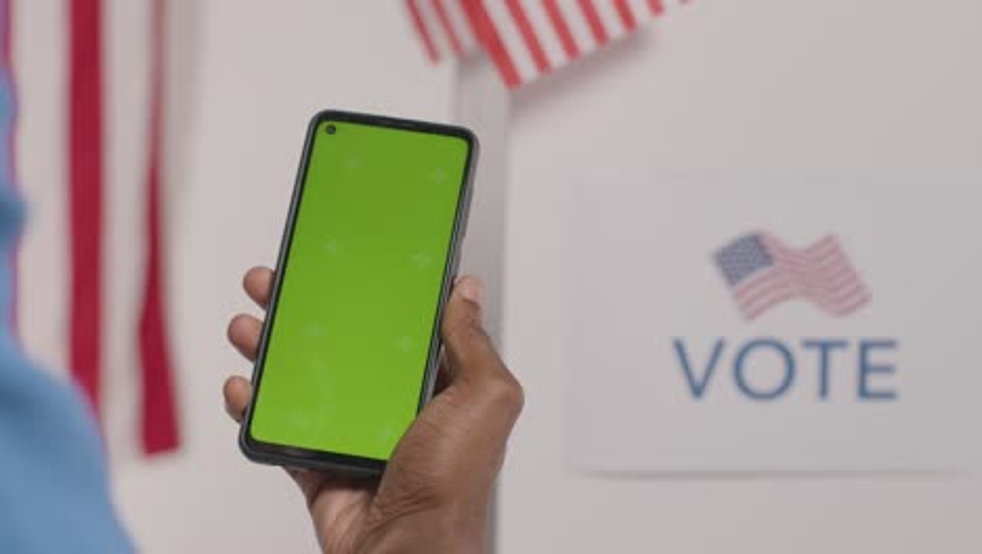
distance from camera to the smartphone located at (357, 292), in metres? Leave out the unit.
0.807
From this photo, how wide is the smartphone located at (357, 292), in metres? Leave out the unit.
0.073
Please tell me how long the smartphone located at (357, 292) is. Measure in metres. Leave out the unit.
0.158
